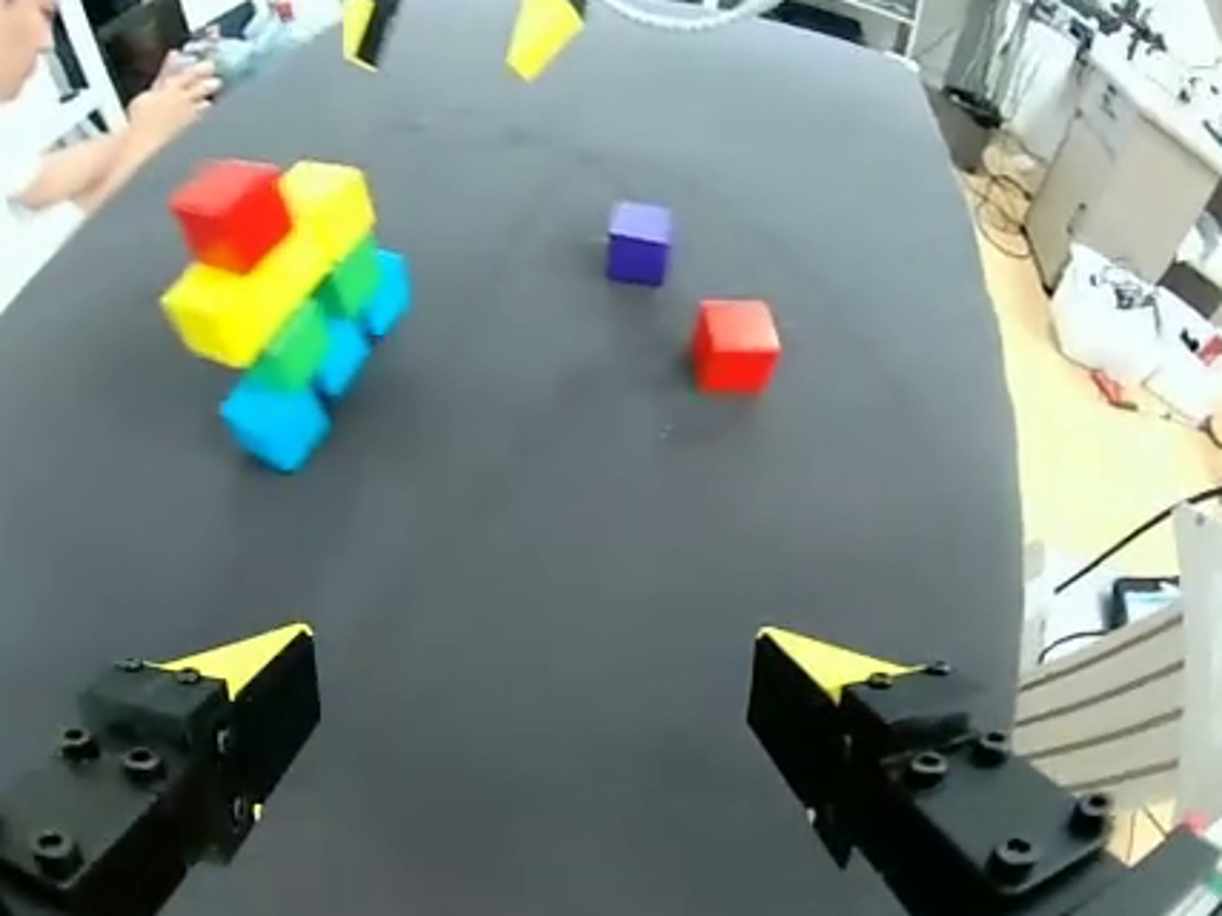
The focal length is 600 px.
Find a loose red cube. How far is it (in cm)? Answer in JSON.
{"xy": [734, 344], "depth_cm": 24.3}
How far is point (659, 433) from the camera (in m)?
0.26
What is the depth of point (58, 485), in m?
0.25
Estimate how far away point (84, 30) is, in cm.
98.2
